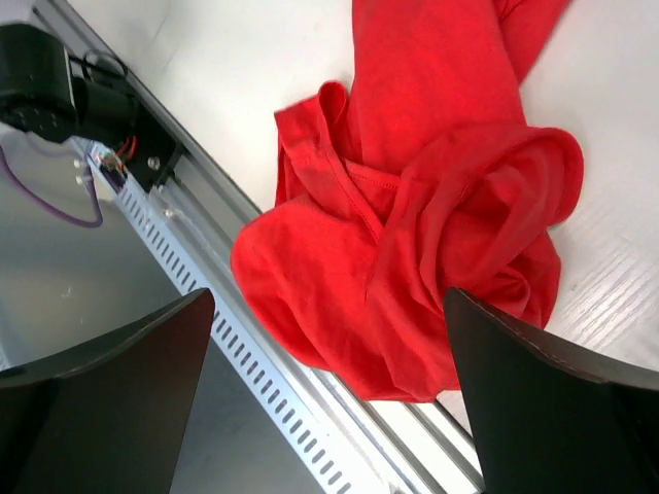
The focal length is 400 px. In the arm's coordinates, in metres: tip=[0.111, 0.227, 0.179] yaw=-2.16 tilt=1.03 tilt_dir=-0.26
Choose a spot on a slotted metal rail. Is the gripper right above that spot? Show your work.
Slotted metal rail: pixel (279, 402)
Going straight down, the gripper lands at: (413, 290)
Error right in the picture: about -0.144 m
Error up in the picture: about -0.106 m
Picture right, in the arm's axes = (cos(yaw), sin(yaw)) = (cos(-2.16), sin(-2.16)) = (-0.556, -0.831)
Picture up, in the arm's axes = (-sin(yaw), cos(yaw)) = (0.831, -0.556)
Move = error right * picture right + error up * picture up = -0.144 * (-0.556, -0.831) + (-0.106) * (0.831, -0.556) = (-0.008, 0.179) m
Goal = tip + move = (0.111, 0.227) + (-0.008, 0.179) = (0.103, 0.406) m
Distance to move = sqrt((-0.008)^2 + 0.179^2) = 0.179 m
Lined up (within 0.02 m)? 0.179 >= 0.02, so no
